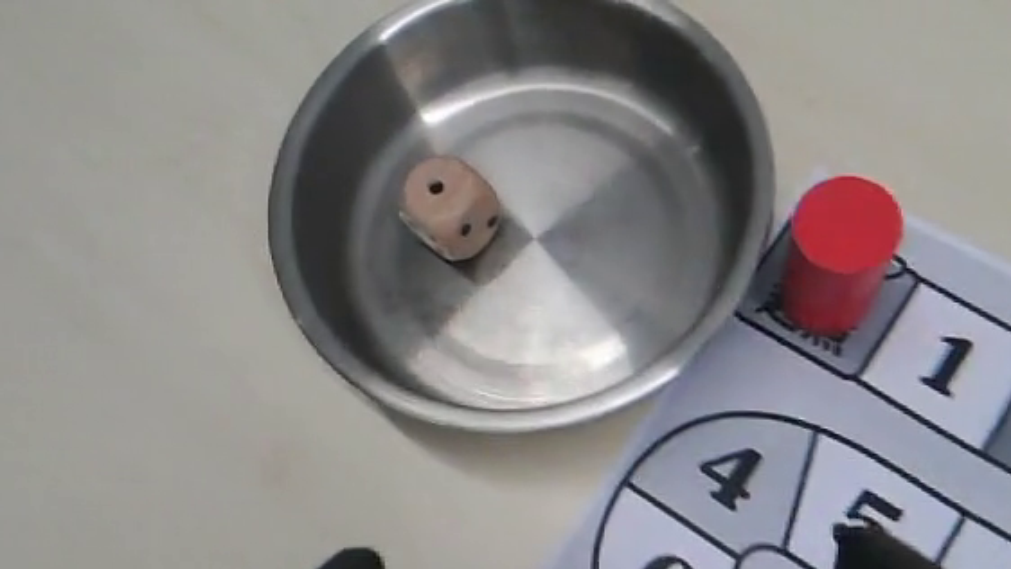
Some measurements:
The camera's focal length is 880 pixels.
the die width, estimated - 39 millimetres
